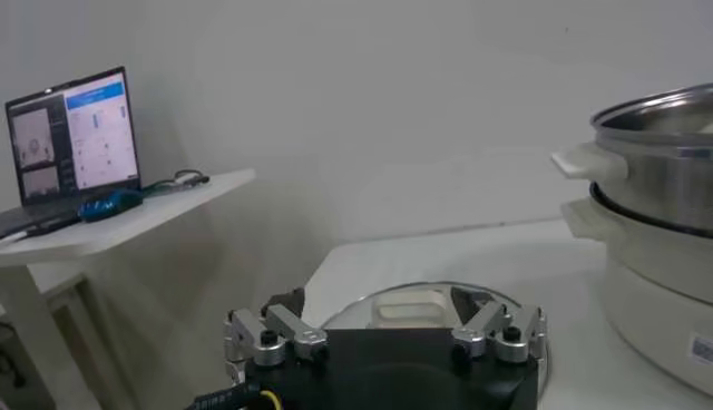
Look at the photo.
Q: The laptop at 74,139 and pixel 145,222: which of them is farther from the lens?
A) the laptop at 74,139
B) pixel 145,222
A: A) the laptop at 74,139
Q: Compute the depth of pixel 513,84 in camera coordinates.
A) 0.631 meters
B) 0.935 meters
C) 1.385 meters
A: A) 0.631 meters
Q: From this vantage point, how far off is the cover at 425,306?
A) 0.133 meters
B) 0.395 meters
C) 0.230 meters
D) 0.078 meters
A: B) 0.395 meters
